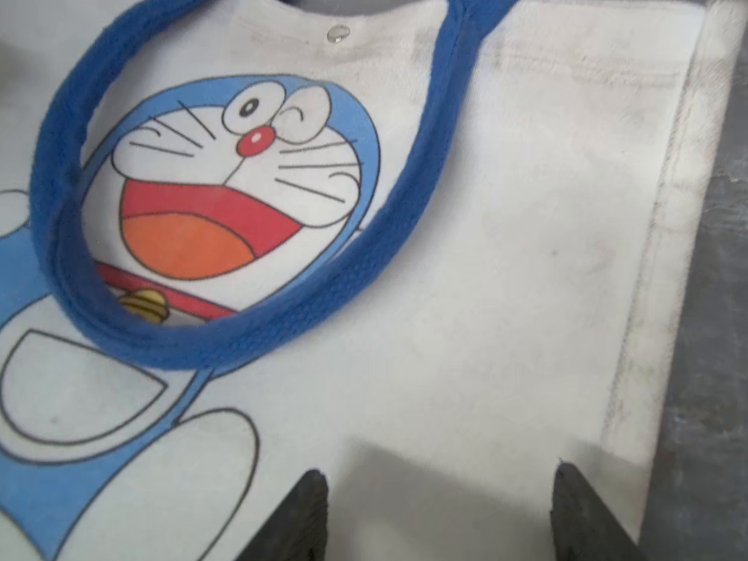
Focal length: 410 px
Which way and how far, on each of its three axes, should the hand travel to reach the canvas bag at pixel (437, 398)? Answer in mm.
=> right 1, up 5, forward 25
